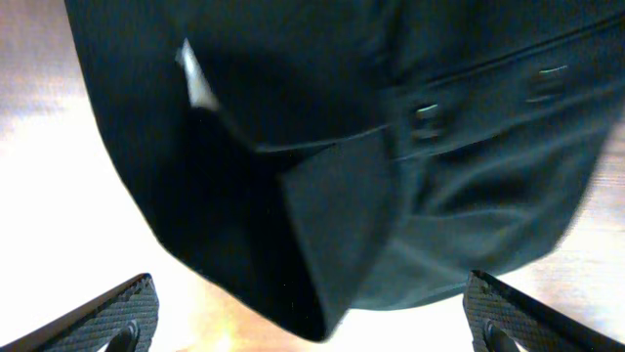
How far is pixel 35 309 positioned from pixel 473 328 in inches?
12.52

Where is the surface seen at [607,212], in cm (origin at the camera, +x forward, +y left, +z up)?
(24.2, -22.7, -2.8)

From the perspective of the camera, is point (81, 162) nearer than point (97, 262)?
Yes

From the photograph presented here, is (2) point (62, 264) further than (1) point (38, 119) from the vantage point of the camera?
Yes

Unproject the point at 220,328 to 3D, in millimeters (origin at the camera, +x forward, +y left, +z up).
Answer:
(291, 86, -139)

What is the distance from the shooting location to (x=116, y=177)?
0.600ft

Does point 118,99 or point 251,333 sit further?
point 251,333

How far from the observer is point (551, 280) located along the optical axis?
29.4cm

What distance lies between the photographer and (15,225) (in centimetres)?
19.8

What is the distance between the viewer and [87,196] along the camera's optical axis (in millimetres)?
189

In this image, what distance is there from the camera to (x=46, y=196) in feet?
0.611

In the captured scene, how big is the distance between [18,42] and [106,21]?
1.74 inches

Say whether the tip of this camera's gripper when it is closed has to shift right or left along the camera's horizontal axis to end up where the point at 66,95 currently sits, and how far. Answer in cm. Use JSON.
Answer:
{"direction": "left", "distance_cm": 11.8}

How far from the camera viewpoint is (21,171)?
17.5 cm

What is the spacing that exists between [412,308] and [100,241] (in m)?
0.267

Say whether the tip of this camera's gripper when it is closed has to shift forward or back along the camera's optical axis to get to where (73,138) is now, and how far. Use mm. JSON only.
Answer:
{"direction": "forward", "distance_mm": 70}

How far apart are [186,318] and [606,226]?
1.178 ft

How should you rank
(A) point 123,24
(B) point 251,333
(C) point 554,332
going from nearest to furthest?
1. (C) point 554,332
2. (A) point 123,24
3. (B) point 251,333

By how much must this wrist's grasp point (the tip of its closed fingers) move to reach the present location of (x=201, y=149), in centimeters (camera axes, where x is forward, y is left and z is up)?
(7.3, 5.8, 4.8)

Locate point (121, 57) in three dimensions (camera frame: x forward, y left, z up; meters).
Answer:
(0.138, 0.084, 0.052)

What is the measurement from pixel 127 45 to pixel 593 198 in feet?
1.017

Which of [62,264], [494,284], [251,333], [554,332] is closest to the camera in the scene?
[554,332]

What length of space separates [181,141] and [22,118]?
3.06 inches

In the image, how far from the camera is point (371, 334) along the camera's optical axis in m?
0.325

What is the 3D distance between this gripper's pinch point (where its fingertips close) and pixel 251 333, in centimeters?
24.5

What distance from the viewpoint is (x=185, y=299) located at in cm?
26.0

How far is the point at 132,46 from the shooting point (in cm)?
13.7
